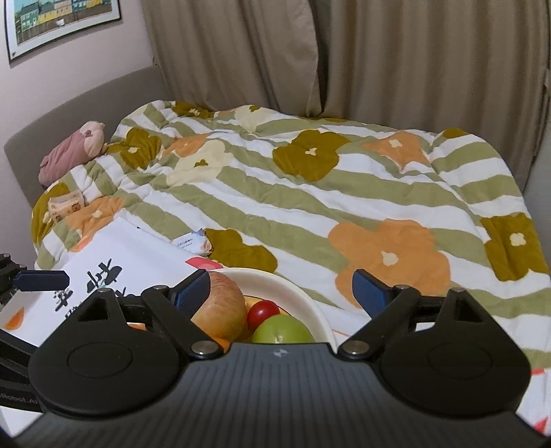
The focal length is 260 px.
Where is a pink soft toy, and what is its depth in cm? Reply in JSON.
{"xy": [70, 153], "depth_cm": 84.8}
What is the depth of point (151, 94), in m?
1.36
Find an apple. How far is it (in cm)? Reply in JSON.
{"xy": [220, 312], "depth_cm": 19.8}
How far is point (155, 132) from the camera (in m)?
1.13
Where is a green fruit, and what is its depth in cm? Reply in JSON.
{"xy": [281, 331], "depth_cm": 19.2}
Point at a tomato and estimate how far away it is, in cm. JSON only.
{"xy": [262, 312], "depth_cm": 22.5}
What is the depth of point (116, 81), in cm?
113.1
